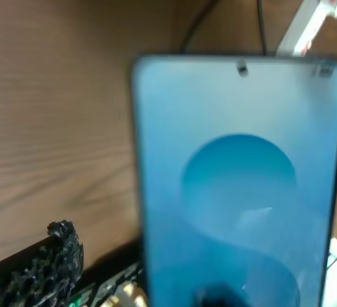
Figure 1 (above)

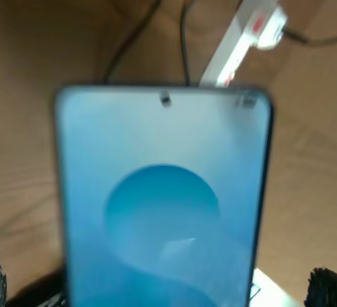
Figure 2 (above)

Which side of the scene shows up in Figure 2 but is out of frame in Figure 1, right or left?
Right
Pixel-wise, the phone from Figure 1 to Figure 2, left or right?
Left
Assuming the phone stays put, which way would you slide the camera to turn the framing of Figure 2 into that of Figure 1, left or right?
Left
